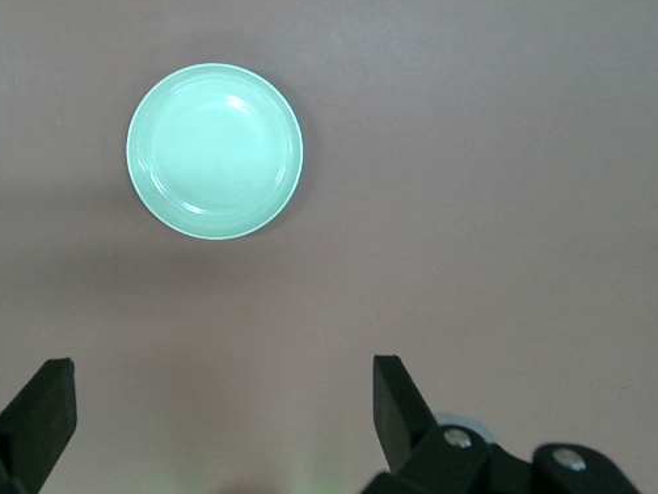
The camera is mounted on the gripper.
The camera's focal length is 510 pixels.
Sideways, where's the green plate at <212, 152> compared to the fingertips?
My estimate is 37 millimetres left.
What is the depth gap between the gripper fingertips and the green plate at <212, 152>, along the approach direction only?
Roughly 434 millimetres ahead of the tips.
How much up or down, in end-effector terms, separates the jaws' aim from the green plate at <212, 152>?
Around 44 millimetres up, I think.
